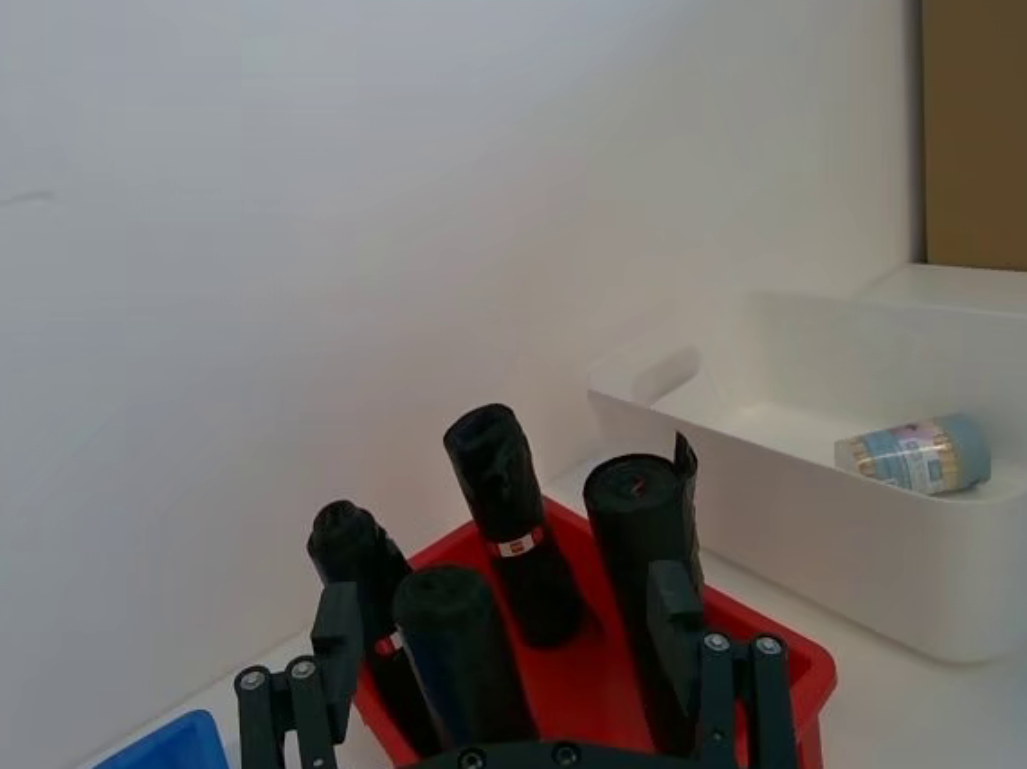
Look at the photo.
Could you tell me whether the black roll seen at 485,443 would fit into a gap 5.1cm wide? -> yes
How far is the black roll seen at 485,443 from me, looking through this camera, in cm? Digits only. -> 39
